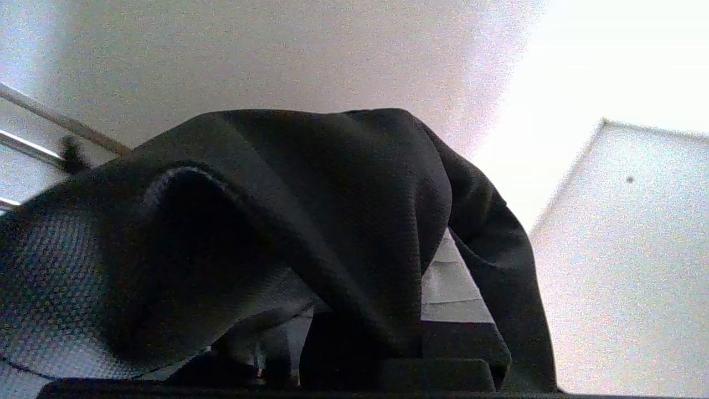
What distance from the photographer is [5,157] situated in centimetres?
25.9

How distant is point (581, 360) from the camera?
59.3 cm

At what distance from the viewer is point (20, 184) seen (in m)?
0.27

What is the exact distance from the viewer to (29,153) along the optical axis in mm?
268
